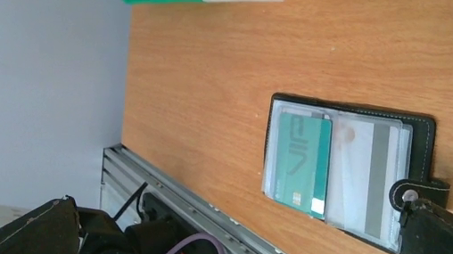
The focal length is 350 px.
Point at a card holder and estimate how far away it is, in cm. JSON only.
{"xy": [350, 185], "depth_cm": 27.6}
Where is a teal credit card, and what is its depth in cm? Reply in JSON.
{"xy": [303, 149], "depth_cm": 30.9}
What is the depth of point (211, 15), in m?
0.443
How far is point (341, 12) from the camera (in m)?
0.295
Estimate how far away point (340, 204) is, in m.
0.283
